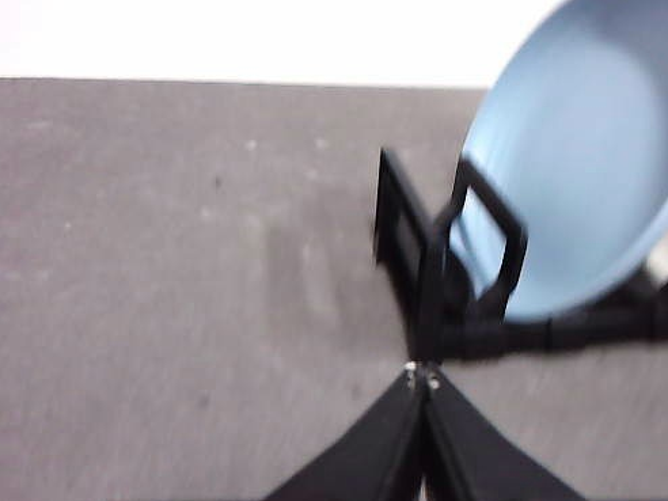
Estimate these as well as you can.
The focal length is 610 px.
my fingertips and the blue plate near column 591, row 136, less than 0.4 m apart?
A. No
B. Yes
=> B.
